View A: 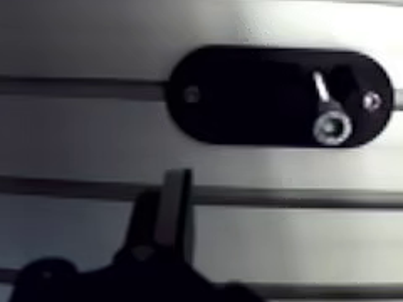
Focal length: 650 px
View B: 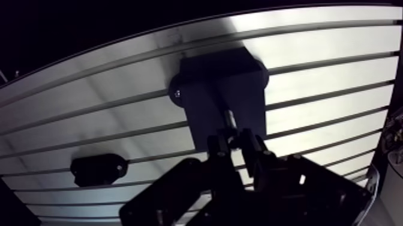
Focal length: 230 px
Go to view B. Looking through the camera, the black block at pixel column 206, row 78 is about 195 millimetres away.
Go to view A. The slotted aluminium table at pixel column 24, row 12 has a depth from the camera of 295 millimetres.
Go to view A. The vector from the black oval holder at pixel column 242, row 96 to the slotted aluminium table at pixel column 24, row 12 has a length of 112 millimetres.
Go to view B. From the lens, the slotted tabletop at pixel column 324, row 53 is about 247 millimetres away.
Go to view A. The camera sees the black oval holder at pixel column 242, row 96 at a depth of 283 millimetres.
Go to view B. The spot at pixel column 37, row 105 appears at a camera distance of 277 millimetres.
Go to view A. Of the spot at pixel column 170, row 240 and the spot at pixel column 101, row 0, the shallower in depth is the spot at pixel column 170, row 240.
